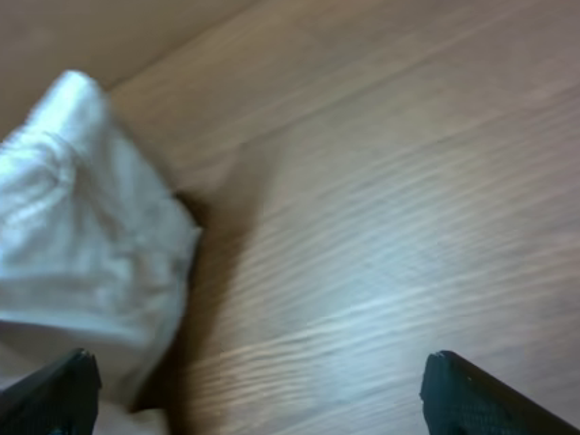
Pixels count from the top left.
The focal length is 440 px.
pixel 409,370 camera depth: 40cm
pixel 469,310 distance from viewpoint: 39cm
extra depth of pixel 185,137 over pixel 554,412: 16cm
